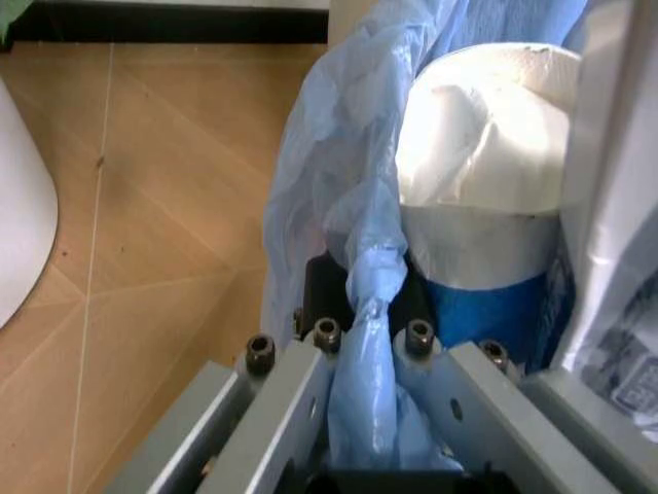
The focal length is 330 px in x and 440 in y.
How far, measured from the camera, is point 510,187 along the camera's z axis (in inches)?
3.96

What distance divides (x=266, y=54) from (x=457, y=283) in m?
0.739

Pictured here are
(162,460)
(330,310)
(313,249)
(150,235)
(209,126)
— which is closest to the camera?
(162,460)

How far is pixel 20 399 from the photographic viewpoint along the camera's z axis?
396mm

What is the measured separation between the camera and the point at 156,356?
17.43 inches

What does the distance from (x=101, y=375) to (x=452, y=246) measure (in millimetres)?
468

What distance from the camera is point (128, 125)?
1.953ft

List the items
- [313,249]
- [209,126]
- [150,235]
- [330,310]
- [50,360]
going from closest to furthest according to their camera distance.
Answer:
[330,310]
[313,249]
[50,360]
[150,235]
[209,126]

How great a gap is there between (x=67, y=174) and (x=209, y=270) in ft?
0.868

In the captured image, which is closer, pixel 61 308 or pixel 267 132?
pixel 61 308

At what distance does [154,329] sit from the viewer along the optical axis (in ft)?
1.498

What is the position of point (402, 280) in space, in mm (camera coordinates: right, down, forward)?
(24, 8, 106)

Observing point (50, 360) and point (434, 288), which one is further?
point (50, 360)

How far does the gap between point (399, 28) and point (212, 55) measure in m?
0.706

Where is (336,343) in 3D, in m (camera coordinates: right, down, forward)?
(0.003, 0.020, 0.096)

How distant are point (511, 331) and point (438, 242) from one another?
3.3 cm

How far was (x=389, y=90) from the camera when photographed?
0.109 metres

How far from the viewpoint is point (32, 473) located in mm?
370

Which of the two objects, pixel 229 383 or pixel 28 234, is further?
pixel 28 234

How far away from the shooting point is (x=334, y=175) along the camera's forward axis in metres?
0.126

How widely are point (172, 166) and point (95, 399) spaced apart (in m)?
0.298

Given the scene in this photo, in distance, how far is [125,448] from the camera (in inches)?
15.54

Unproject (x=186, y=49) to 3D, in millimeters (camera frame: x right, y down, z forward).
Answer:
(-297, -317, 706)
